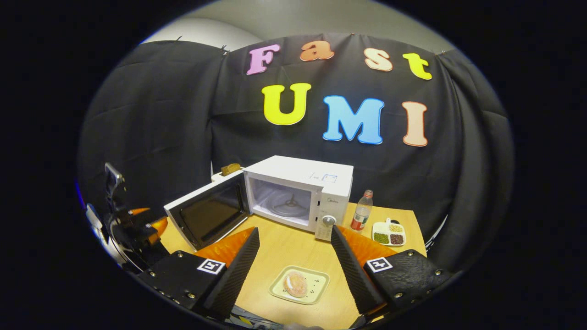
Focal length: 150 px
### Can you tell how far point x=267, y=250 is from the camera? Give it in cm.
Depth: 42.7 centimeters.

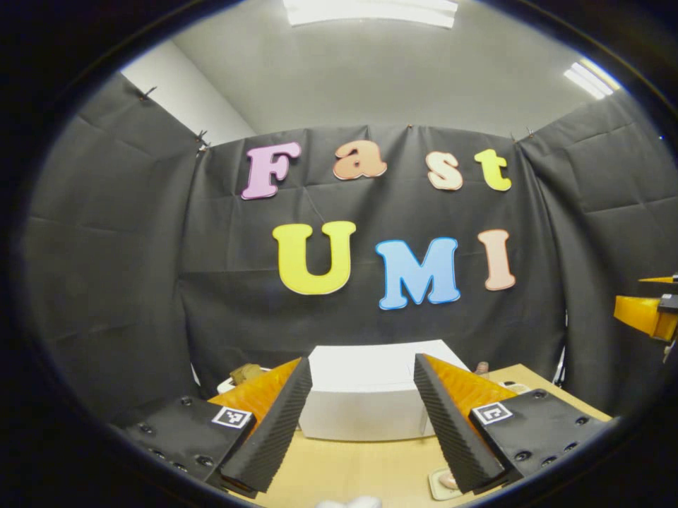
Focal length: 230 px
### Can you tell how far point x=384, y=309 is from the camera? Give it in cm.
Depth: 89.9 centimeters.

